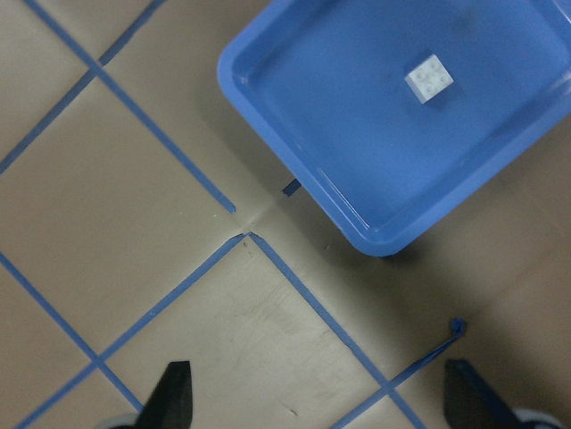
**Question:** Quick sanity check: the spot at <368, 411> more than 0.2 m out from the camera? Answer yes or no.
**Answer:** Yes.

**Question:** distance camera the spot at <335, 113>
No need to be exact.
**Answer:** It's 0.44 m away.

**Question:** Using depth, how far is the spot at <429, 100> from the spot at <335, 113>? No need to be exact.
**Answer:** It's about 0.10 m.

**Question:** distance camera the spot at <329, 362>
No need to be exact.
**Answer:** Roughly 0.47 m from the viewpoint.

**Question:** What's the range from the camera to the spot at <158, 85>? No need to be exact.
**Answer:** 0.45 m or so.

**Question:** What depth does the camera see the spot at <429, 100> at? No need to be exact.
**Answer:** Around 0.43 m.

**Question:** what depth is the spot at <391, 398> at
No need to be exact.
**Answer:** 0.47 m from the camera.

